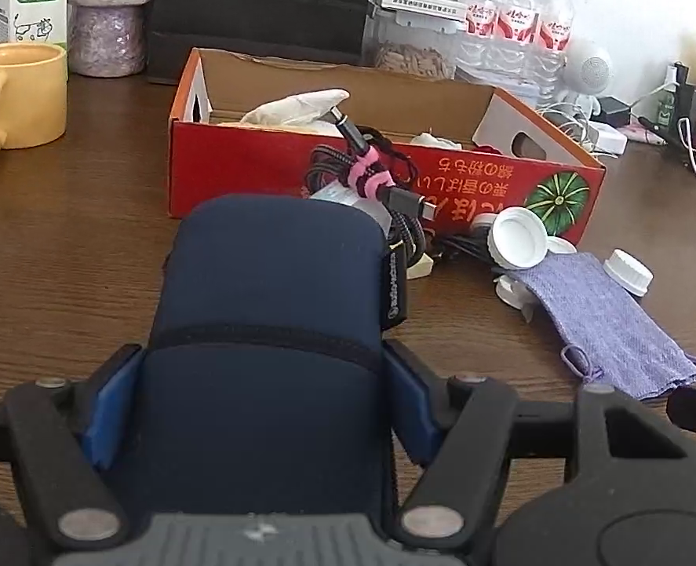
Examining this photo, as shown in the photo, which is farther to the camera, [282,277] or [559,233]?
[559,233]

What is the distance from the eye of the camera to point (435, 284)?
38.0 centimetres

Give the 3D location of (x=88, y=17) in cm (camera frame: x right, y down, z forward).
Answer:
(-31.0, -31.9, 60.7)

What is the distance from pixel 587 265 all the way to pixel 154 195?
0.327m

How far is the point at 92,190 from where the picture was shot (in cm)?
40.5

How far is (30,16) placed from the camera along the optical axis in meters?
0.537

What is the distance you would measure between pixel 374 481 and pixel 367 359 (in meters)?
0.027

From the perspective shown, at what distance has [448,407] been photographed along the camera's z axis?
0.345ft

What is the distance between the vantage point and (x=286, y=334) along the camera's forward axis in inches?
4.98

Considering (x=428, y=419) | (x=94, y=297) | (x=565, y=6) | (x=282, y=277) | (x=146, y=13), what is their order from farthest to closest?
1. (x=565, y=6)
2. (x=146, y=13)
3. (x=94, y=297)
4. (x=282, y=277)
5. (x=428, y=419)

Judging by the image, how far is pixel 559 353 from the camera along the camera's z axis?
33.8 cm

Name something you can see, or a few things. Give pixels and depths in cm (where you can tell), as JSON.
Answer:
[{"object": "yellow mug", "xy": [19, 97], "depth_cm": 41.3}, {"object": "red cardboard box", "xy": [423, 174]}, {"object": "navy blue pouch", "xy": [270, 312], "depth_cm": 13.0}]

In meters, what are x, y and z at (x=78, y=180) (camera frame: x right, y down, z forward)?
(-0.208, -0.077, 0.414)

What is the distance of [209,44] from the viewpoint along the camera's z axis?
64.7 centimetres

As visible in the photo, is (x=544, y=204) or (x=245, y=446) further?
(x=544, y=204)

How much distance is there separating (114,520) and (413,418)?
2.53 inches

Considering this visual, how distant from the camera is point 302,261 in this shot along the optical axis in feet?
0.464

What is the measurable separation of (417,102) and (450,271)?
0.276m
